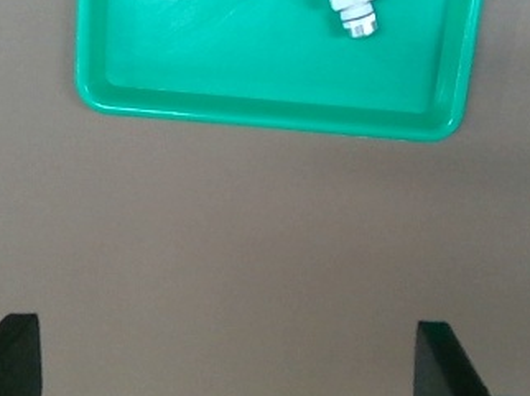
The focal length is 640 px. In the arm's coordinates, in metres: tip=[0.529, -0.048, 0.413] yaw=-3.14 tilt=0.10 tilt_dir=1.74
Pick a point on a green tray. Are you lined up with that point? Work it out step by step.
Green tray: at (188, 43)
Going straight down, the gripper lands at: (249, 101)
Error right in the image: about -0.053 m
Error up in the image: about 0.052 m
Image right, in the arm's axes = (cos(yaw), sin(yaw)) = (cos(-3.14), sin(-3.14)) = (-1.000, -0.002)
Image up, in the arm's axes = (-sin(yaw), cos(yaw)) = (0.002, -1.000)
Move = error right * image right + error up * image up = -0.053 * (-1.000, -0.002) + 0.052 * (0.002, -1.000) = (0.053, -0.052) m
Target = tip + move = (0.529, -0.048) + (0.053, -0.052) = (0.582, -0.100) m
Distance to move = sqrt(0.053^2 + (-0.052)^2) = 0.074 m
Lined up (within 0.02 m)? 0.074 >= 0.02, so no
